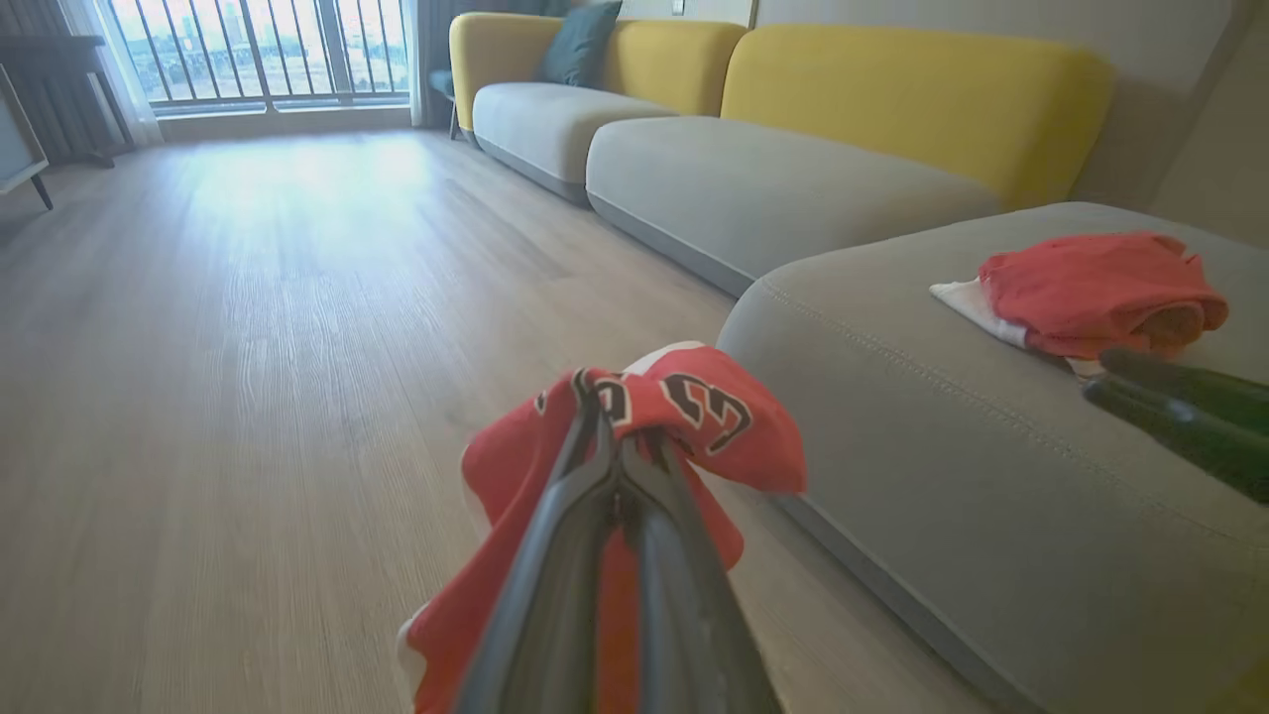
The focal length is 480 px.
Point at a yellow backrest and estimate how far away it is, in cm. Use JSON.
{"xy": [980, 105], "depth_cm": 116.3}
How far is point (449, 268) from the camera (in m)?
1.419
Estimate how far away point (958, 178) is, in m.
1.112
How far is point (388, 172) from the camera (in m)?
2.264
